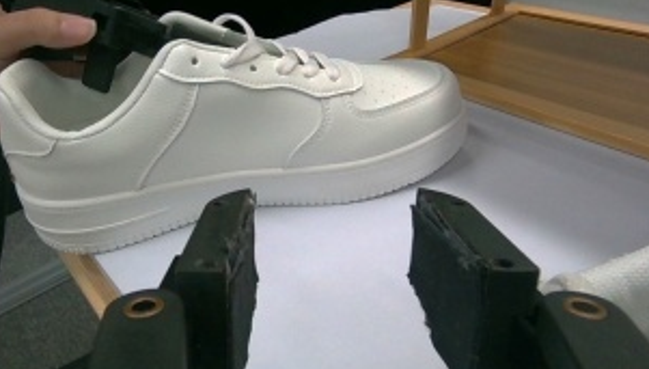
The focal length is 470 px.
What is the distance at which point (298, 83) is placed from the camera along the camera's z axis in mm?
261

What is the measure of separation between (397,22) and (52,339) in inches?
38.16

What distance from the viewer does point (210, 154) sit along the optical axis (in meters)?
0.26

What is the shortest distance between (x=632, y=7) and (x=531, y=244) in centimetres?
174.0

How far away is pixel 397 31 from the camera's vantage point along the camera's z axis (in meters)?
0.53

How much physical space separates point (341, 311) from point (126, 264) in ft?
0.41

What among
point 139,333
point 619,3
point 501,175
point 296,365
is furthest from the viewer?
point 619,3

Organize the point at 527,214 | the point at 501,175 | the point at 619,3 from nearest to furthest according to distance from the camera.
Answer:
1. the point at 527,214
2. the point at 501,175
3. the point at 619,3

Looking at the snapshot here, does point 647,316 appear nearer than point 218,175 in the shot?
Yes

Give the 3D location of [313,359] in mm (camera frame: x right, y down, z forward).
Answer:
(-5, 77, 203)

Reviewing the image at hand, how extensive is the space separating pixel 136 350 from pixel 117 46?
0.24 meters

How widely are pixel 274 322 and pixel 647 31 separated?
461 millimetres

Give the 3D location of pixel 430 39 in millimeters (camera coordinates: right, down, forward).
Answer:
(104, -143, 476)

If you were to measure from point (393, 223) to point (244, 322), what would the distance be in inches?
7.64

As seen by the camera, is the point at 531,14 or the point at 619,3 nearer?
the point at 531,14

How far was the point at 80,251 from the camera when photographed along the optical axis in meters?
0.26

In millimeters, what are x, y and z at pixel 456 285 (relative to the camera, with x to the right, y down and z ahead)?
(24, 18, 85)

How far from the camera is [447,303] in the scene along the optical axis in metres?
0.09

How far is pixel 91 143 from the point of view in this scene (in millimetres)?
230

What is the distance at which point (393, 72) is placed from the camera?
0.29 metres

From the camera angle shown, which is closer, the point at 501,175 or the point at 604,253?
the point at 604,253

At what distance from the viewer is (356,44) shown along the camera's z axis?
0.50m

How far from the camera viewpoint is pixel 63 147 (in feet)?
0.74
